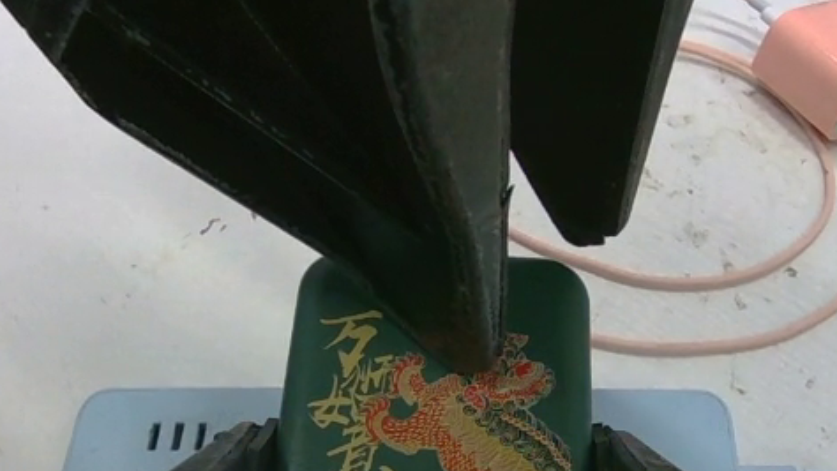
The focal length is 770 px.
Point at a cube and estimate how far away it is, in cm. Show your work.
Pixel: (429, 456)
Opposite edges: (282, 415), (591, 425)
Apparent size = sqrt((591 - 282)^2 + (425 - 415)^2) = 309 px
True size: about 5.5 cm
Depth = focal length * true size / apparent size = 770 * 5.5 / 309 = 13.7 cm
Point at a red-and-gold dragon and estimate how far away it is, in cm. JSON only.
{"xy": [502, 456], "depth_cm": 13.1}
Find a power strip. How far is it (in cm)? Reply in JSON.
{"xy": [138, 427], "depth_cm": 20.5}
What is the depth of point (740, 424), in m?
0.224
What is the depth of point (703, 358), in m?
0.236
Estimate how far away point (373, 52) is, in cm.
7.8
